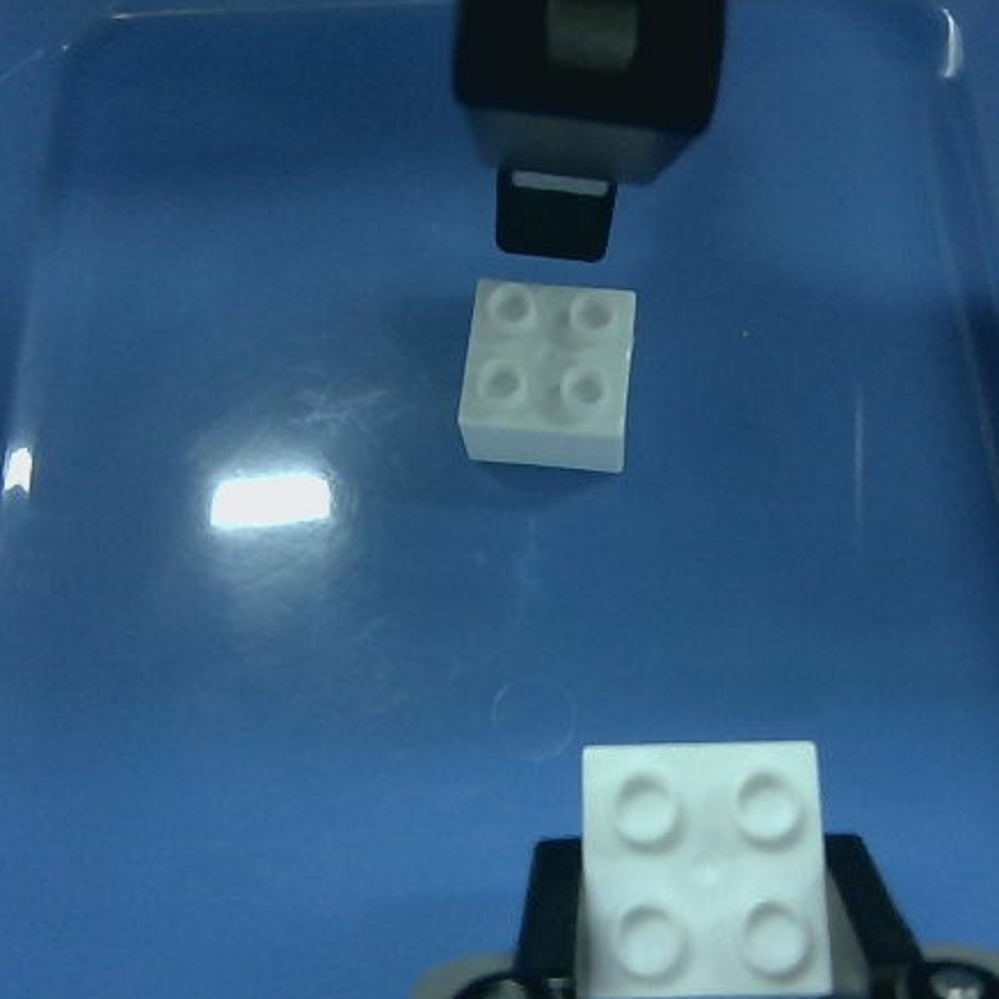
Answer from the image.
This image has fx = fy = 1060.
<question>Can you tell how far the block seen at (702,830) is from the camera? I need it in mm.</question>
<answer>136 millimetres.</answer>
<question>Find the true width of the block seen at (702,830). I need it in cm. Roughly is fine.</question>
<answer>3 centimetres.</answer>
